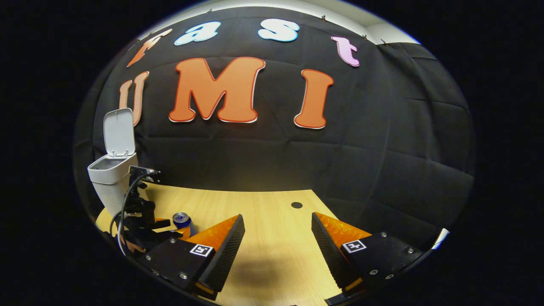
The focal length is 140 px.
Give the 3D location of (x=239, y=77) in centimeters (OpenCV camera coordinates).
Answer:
(-13.7, -36.9, 44.8)

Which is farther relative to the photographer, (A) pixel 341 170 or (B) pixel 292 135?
(A) pixel 341 170

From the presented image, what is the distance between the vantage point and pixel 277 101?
20.91 inches

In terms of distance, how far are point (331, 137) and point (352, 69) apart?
1.582 ft

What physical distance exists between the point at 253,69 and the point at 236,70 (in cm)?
7.0

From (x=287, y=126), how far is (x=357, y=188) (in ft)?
2.180

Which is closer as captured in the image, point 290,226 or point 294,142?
point 290,226

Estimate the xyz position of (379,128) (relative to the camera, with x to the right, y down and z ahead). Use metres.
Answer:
(0.624, -0.193, 0.595)

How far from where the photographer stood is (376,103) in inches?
22.57

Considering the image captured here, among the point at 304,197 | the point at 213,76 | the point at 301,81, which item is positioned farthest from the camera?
the point at 304,197

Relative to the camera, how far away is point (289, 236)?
43.7 cm

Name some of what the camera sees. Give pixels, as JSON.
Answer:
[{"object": "white plastic garbage bin", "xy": [111, 178]}, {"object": "can", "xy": [182, 222]}]

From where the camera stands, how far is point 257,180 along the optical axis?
2.322 ft

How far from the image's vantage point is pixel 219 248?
7.4 centimetres

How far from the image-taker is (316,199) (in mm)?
721

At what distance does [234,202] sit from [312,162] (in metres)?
0.473

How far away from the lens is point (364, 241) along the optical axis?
60 millimetres

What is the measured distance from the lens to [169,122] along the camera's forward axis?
0.458 metres
